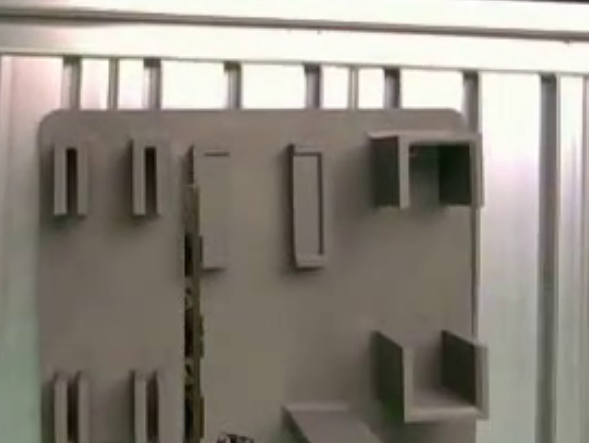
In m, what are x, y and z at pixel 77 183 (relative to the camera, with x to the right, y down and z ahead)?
(-0.100, -0.017, 0.390)

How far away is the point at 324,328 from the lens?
0.428 meters

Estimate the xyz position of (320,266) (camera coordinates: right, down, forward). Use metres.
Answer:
(0.011, 0.020, 0.413)

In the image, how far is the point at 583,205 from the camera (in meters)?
0.457

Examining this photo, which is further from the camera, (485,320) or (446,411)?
(485,320)

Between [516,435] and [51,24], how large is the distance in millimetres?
303

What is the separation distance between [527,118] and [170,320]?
0.664 ft

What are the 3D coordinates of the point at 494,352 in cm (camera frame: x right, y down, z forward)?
(9.5, 6.3, 45.1)

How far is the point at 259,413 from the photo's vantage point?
42.4 centimetres

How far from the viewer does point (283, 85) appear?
0.424 meters

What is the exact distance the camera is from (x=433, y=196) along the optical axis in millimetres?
436

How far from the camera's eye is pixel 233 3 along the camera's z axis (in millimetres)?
416

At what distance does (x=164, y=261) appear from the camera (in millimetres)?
411

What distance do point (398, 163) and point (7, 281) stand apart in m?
0.190

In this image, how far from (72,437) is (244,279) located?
0.108 meters

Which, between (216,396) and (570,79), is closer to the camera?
(216,396)

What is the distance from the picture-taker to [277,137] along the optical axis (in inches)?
16.47

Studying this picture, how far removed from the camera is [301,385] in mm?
427

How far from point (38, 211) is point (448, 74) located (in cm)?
21.3

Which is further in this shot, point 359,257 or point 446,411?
point 359,257

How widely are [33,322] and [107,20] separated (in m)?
0.151
